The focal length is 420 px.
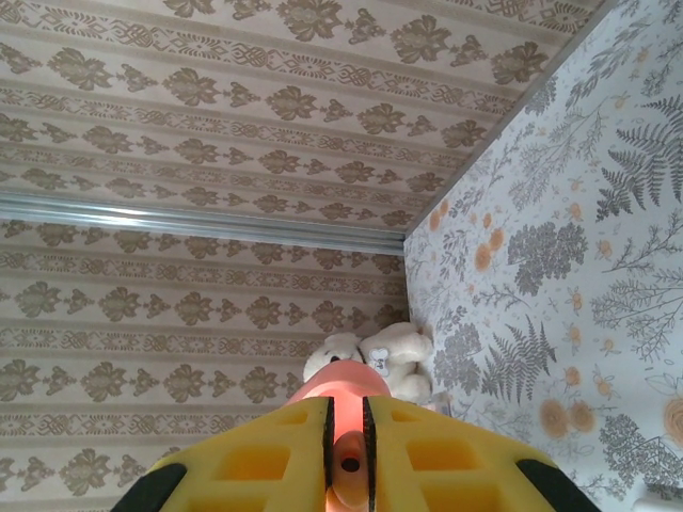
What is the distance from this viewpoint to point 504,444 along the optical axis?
0.221 ft

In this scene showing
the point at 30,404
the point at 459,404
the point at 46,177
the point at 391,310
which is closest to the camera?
the point at 459,404

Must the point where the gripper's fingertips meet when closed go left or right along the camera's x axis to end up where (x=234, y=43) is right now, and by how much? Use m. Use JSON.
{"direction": "left", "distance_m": 0.134}

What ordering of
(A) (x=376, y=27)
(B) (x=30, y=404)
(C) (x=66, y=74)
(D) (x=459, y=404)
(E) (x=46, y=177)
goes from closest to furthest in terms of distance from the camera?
1. (A) (x=376, y=27)
2. (C) (x=66, y=74)
3. (D) (x=459, y=404)
4. (B) (x=30, y=404)
5. (E) (x=46, y=177)

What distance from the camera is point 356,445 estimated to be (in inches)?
3.67

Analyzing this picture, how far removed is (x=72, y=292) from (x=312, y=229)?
480mm

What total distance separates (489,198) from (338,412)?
56.2 centimetres

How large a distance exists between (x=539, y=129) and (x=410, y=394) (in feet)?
1.555

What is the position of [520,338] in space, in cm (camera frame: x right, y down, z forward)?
(21.8, 10.3, 51.6)

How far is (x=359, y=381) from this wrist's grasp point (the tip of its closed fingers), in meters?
0.009

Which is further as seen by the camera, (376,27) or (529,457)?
(376,27)

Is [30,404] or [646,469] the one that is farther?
[30,404]

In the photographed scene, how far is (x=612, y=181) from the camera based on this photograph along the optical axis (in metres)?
0.403

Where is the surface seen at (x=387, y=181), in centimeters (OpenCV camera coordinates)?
(8.1, -13.8, 77.9)

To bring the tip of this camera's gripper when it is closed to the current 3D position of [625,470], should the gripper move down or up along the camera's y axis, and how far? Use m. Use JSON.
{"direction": "down", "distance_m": 0.155}

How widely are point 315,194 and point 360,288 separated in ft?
0.779

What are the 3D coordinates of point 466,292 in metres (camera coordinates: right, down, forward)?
(0.189, 0.058, 0.645)

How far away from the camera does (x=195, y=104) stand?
0.589 metres

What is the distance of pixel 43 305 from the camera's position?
0.748 metres

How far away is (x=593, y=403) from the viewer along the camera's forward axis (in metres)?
0.402

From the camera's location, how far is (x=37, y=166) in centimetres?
70.8

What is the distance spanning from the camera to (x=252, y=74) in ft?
1.783

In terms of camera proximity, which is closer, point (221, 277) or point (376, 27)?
point (376, 27)

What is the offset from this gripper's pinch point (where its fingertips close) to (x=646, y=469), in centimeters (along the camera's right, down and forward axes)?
(25.3, 14.5, 25.4)

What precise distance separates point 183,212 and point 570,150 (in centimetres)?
70.2

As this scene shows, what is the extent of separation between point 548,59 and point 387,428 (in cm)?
58.8

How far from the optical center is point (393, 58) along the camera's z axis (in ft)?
1.719
